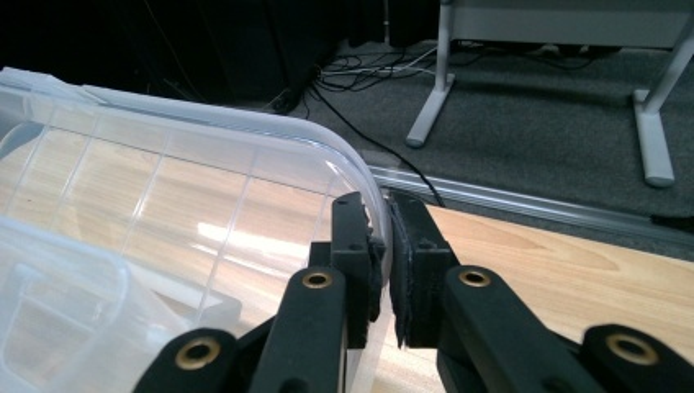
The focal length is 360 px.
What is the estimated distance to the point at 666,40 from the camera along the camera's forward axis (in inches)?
45.17

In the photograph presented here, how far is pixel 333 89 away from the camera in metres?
1.682

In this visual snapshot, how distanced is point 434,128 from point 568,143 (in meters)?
0.473

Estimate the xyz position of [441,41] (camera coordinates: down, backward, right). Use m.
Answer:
(-0.610, -1.385, 0.374)

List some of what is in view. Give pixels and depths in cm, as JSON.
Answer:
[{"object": "grey floor", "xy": [531, 140], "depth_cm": 129.1}]

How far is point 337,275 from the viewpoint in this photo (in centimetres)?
7.1

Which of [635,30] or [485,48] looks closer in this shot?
[635,30]

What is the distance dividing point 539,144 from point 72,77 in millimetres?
1621

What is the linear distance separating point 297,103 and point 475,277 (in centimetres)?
164.6

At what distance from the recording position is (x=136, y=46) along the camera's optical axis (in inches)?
46.15

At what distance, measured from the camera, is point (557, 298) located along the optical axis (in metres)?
0.248

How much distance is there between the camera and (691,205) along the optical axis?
1.024 metres

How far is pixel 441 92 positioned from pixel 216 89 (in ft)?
3.153

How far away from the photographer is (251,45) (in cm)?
140.7

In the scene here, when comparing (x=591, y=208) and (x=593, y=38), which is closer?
(x=591, y=208)

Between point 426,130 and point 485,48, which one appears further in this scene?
point 485,48

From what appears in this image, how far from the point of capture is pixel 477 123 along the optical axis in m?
1.390

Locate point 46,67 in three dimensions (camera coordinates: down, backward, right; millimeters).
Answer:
(-407, -1106, -938)
